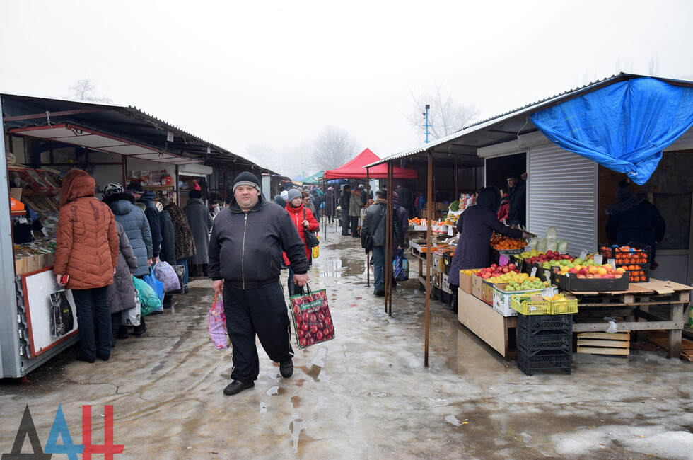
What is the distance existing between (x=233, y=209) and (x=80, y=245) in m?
1.93

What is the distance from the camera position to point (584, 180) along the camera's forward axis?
7273mm

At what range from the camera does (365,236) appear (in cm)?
864

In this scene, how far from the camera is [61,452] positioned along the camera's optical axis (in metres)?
3.41

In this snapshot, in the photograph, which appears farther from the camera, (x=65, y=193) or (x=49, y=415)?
(x=65, y=193)

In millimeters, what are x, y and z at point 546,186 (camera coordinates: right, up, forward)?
(3566, 774, 8320)

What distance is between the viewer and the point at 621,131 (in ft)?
15.1

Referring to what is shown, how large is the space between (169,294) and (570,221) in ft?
22.1

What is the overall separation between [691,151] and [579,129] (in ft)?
11.3

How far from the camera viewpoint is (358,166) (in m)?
15.1

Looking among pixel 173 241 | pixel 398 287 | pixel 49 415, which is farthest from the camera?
pixel 398 287

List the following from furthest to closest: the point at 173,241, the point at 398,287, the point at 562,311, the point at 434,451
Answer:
1. the point at 398,287
2. the point at 173,241
3. the point at 562,311
4. the point at 434,451

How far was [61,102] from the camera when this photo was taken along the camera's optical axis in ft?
15.3

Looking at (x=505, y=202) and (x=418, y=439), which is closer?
(x=418, y=439)

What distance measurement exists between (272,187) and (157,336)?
2383 cm

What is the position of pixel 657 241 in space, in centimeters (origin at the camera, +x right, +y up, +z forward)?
(449, -17, 674)

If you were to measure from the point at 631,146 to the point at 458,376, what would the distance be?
284 centimetres

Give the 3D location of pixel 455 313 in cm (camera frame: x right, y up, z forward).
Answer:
(173, -133, 747)

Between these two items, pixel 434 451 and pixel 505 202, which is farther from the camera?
pixel 505 202

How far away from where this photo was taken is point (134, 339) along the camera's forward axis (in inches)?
243

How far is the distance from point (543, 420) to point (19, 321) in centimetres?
494

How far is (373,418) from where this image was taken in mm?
3889

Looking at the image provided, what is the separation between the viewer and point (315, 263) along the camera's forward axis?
12578 mm
